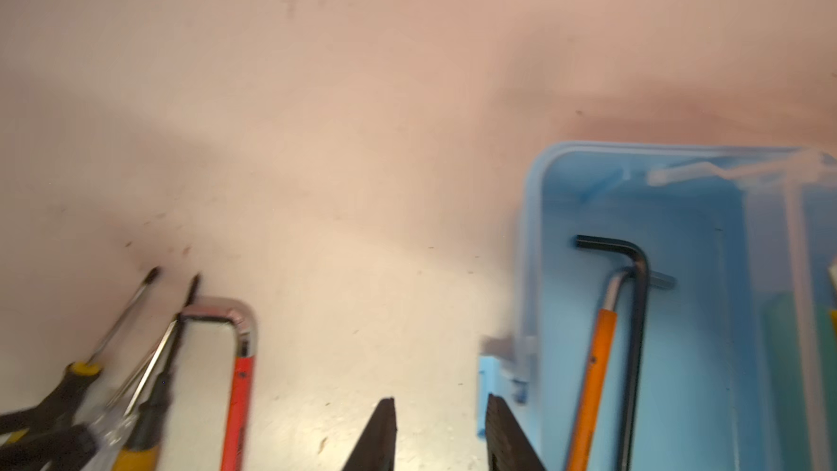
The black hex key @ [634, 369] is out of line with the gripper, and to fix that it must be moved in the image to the left.
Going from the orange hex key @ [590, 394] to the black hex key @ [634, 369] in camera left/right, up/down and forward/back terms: 29 millimetres to the right, 15 millimetres up and 1 millimetre forward.
